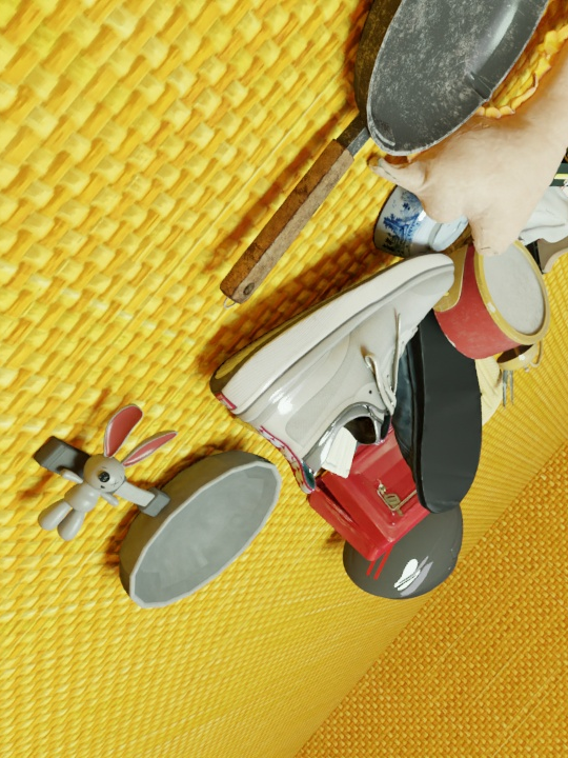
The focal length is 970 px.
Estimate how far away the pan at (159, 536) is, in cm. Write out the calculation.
Edge pixels: (36, 461), (280, 480)
Actual size across the view: about 20.9 cm
Size in the image = sqrt((280 - 36)^2 + (480 - 461)^2) = 245 px
Depth = focal length * actual size / size in the image = 970 * 20.9 / 245 = 82.7 cm
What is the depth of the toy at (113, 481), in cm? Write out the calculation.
Edge pixels: (49, 437), (174, 437)
Actual size across the view: about 8.9 cm
Size in the image = 174 - 49 = 125 px
Depth = focal length * actual size / size in the image = 970 * 8.9 / 125 = 69.1 cm
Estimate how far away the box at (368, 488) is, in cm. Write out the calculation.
Edge pixels: (309, 504), (396, 437)
Actual size across the view: about 14.0 cm
Size in the image = sqrt((396 - 309)^2 + (504 - 437)^2) = 110 px
Depth = focal length * actual size / size in the image = 970 * 14.0 / 110 = 123.5 cm
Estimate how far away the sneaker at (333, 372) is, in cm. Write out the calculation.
Edge pixels: (265, 438), (452, 262)
Actual size across the view: about 22.1 cm
Size in the image = sqrt((452 - 265)^2 + (438 - 262)^2) = 257 px
Depth = focal length * actual size / size in the image = 970 * 22.1 / 257 = 83.4 cm
